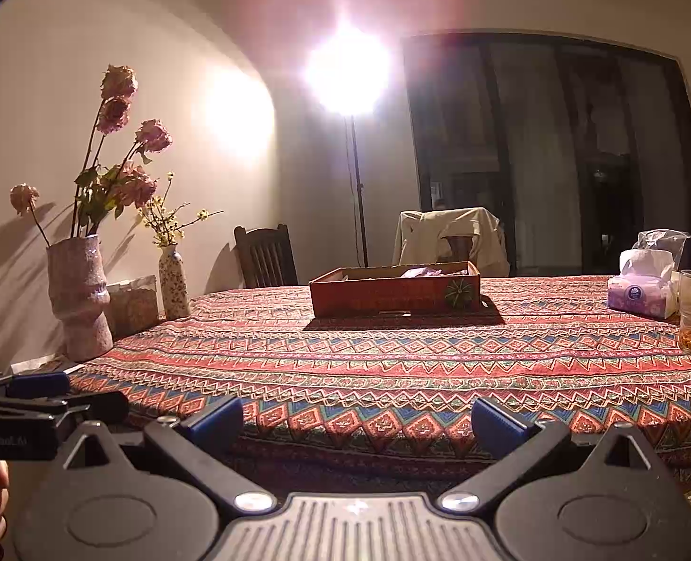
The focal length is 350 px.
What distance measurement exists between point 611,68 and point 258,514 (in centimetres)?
308.0

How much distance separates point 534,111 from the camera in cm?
198.9

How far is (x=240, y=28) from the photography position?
1.275 meters

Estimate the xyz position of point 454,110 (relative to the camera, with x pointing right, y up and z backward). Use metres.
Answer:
(0.730, 1.189, -2.148)

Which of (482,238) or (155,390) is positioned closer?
(155,390)

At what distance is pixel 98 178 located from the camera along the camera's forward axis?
23.63 inches

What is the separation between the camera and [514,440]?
0.086 metres

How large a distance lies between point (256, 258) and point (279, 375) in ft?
3.390

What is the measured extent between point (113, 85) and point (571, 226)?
251.3 cm

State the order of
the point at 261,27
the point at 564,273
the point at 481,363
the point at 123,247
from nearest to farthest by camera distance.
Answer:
the point at 481,363 < the point at 123,247 < the point at 261,27 < the point at 564,273

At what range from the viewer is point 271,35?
60.68 inches

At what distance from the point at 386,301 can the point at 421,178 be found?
1768mm

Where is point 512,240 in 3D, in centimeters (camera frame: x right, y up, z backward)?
(112.5, 29.2, -218.4)

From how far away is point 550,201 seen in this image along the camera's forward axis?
2.062m

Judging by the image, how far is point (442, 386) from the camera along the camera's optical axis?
343 millimetres

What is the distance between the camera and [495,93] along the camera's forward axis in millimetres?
2048

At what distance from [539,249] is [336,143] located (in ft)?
4.971

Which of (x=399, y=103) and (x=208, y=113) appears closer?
(x=208, y=113)

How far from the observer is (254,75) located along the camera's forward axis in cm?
142.9

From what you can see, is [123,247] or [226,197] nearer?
[123,247]

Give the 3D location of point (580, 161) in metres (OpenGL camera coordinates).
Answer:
(1.605, 0.875, -1.943)

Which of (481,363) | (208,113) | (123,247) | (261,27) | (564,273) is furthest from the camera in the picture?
(564,273)

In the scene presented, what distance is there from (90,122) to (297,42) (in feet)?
5.334
